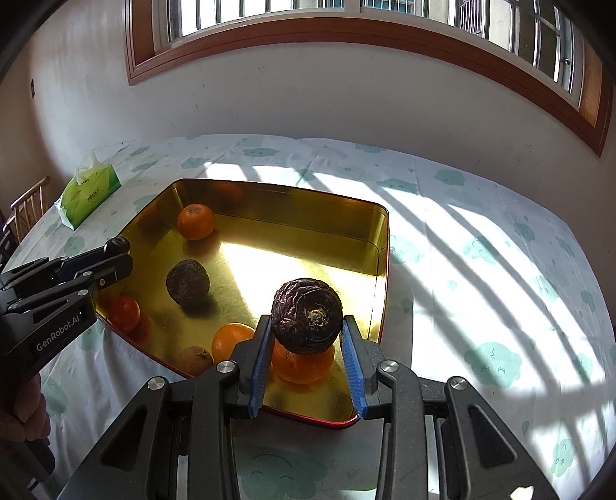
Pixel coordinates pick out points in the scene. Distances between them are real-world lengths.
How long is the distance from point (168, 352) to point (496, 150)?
2.297 ft

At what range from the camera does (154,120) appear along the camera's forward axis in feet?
1.996

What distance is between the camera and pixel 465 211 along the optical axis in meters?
0.281

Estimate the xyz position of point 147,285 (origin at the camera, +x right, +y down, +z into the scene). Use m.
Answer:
(-0.158, 0.024, 0.195)

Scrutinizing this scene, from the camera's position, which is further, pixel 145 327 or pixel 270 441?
pixel 145 327

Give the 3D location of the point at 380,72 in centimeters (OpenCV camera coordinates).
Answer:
(16.1, -41.1, 37.2)

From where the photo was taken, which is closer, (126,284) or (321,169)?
(126,284)

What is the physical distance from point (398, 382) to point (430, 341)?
120 millimetres

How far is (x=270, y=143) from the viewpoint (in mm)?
414

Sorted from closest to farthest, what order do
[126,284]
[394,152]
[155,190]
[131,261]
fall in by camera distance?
[131,261] < [126,284] < [155,190] < [394,152]

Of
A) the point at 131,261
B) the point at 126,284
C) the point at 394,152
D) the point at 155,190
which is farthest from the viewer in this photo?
the point at 394,152

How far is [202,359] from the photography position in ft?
0.437

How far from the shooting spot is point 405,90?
385 mm

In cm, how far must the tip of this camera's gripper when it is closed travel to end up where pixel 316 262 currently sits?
9.5

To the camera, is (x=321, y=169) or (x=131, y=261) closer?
(x=131, y=261)

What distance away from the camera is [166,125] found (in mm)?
616

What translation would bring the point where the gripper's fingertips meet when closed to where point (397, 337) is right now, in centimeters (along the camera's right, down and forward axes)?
(6.9, 2.3, 3.7)

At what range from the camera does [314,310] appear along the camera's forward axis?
108 mm

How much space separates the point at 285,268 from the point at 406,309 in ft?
0.367

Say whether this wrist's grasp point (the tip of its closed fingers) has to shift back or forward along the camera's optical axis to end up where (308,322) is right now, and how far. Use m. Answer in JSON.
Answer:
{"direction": "back", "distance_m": 0.023}

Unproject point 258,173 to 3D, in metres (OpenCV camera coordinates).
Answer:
(-0.073, -0.132, 0.334)

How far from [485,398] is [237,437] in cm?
18.7

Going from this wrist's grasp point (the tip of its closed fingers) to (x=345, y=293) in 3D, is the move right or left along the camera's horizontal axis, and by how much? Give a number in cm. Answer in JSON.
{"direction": "right", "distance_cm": 3.1}

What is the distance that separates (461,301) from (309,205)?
173 millimetres

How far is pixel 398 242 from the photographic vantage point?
236mm

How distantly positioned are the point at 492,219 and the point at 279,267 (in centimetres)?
31.9

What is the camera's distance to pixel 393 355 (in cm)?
15.7
